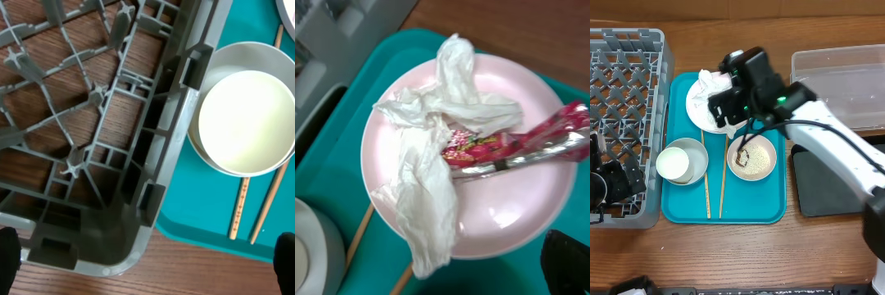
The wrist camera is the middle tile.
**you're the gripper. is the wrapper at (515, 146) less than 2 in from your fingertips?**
Nope.

